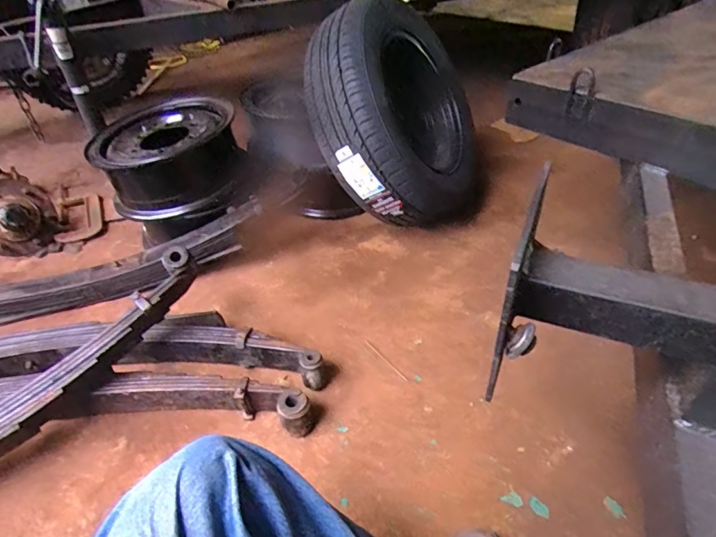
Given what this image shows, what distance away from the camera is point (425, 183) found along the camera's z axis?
1130 millimetres

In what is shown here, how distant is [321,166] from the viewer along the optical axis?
1285 mm

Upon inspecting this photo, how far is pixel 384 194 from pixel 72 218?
45.60 inches

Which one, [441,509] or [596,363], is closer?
[441,509]

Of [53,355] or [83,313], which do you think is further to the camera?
[83,313]

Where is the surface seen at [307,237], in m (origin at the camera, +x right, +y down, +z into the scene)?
(-0.156, -0.095, 1.363)

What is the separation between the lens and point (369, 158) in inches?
42.12

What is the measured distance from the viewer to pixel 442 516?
2.594ft

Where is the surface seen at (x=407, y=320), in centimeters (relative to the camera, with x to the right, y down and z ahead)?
(12.2, 13.1, 113.2)

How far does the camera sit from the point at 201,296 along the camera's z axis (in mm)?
1222

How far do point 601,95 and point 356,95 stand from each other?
493 millimetres

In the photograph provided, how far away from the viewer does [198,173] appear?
1196 millimetres

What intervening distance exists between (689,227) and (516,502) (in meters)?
0.875

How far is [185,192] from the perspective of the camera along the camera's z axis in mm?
1196

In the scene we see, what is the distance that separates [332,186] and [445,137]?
378mm

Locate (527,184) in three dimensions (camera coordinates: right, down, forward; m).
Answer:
(0.592, -0.294, 1.603)

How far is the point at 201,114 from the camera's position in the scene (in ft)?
4.216

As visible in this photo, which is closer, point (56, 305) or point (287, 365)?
point (287, 365)

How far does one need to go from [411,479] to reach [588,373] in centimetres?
53.0

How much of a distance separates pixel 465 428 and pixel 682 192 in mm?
849

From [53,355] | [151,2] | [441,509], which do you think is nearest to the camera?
[441,509]

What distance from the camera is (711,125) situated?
72.6cm

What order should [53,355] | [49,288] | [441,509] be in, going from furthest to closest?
[49,288]
[53,355]
[441,509]
